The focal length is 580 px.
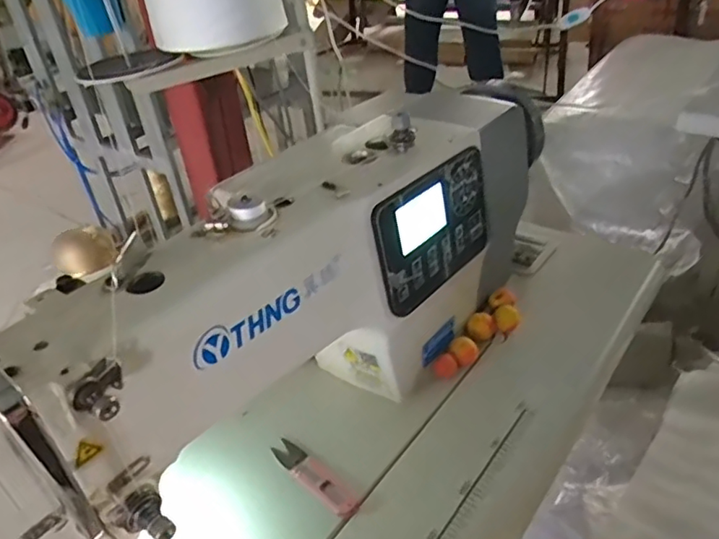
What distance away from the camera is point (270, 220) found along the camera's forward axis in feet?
1.30

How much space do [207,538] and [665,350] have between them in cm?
96.5

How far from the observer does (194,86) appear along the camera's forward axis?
3.362 feet

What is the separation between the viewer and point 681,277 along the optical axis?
1.38m

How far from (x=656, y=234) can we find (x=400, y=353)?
1.07 m

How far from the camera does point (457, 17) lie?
2663 millimetres

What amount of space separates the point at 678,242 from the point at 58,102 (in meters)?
1.77

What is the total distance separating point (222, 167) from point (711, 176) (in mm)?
1119

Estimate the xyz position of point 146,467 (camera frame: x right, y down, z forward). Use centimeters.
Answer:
(-12.3, 11.5, 34.1)

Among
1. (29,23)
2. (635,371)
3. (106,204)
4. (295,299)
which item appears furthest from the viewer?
(106,204)

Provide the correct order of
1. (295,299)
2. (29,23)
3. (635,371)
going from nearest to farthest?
(295,299), (635,371), (29,23)

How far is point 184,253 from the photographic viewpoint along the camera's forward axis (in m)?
0.37

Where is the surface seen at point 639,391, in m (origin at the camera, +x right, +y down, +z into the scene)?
(0.565, 0.247, 1.133)

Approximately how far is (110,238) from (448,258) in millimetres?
1662

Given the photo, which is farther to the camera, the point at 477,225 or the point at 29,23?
the point at 29,23

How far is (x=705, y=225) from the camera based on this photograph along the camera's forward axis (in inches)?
51.35

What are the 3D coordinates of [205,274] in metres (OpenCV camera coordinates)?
(-0.095, 0.003, 0.360)

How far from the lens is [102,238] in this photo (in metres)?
1.86

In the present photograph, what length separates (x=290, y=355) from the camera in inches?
15.50

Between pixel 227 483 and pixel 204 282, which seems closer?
pixel 204 282

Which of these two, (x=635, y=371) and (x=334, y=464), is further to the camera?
(x=635, y=371)

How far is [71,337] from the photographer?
1.037 ft

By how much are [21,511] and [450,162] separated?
371mm
